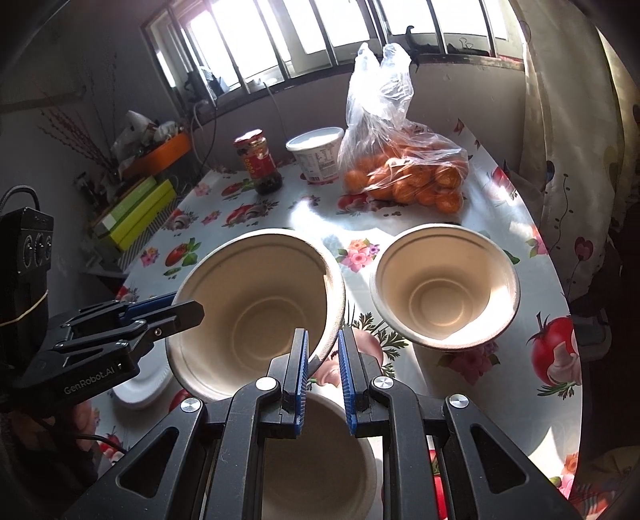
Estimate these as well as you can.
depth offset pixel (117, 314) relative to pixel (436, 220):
-16.4 cm.
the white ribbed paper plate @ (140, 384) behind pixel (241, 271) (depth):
5.2 cm.
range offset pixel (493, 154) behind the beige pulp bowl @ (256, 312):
27.7 cm.
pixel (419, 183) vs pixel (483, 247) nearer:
Pixel (483, 247).
